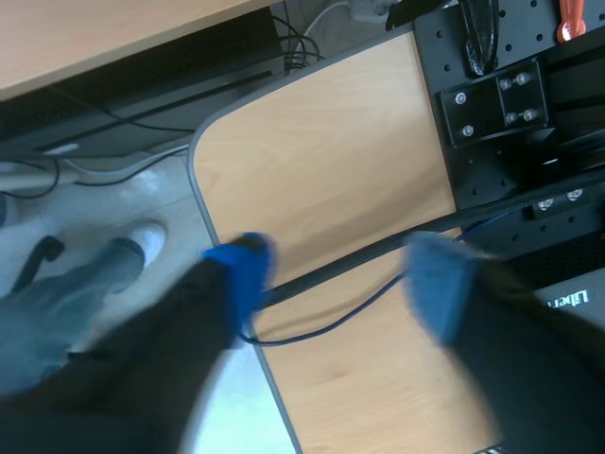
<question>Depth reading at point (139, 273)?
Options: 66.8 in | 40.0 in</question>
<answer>40.0 in</answer>
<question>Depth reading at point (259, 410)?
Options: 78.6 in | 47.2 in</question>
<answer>47.2 in</answer>
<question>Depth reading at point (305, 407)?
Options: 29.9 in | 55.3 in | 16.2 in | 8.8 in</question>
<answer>16.2 in</answer>
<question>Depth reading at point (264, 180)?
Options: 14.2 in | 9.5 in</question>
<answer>14.2 in</answer>
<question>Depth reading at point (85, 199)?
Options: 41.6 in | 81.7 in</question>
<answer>41.6 in</answer>
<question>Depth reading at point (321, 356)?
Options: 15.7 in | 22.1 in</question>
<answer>15.7 in</answer>
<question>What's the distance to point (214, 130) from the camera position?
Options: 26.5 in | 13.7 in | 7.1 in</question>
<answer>13.7 in</answer>
